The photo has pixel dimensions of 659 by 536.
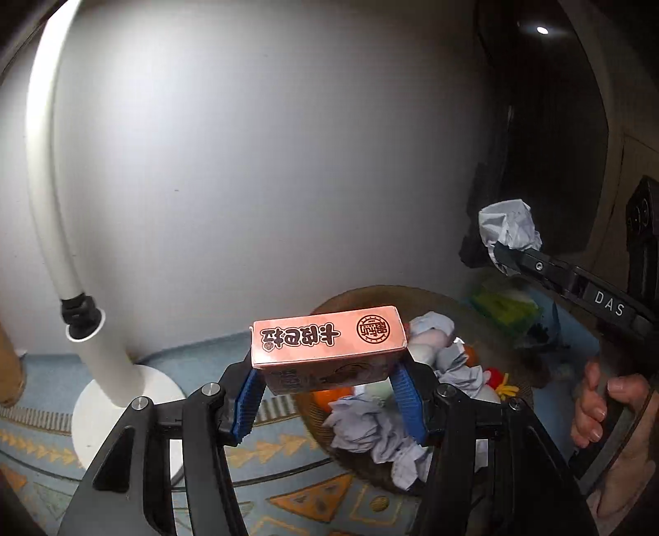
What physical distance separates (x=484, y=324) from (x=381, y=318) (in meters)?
0.26

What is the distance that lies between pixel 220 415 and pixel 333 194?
0.18m

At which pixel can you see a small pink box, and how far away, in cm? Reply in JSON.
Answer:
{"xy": [328, 340], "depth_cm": 8.7}

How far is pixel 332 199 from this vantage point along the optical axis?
0.665ft

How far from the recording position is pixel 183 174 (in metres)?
0.14

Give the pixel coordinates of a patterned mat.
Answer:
(288, 495)

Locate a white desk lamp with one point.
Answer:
[103,367]

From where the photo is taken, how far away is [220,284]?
0.20 metres

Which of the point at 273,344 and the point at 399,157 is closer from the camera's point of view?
the point at 273,344

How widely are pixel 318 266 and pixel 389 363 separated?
15.3 centimetres

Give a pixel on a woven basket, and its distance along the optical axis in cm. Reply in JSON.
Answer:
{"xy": [358, 295], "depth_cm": 27.4}

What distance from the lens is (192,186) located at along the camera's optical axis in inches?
5.82

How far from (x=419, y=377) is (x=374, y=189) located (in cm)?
17.6

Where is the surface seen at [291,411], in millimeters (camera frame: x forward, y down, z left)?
(226, 135, 36)

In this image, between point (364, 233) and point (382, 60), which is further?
point (364, 233)

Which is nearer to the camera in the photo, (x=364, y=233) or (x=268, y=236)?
(x=268, y=236)

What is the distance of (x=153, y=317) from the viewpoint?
0.609 ft

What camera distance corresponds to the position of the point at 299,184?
18.2cm

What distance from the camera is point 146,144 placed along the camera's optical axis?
118 millimetres

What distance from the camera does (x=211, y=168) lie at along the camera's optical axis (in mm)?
147

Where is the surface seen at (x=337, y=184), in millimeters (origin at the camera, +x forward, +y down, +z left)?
(197, -74, -8)
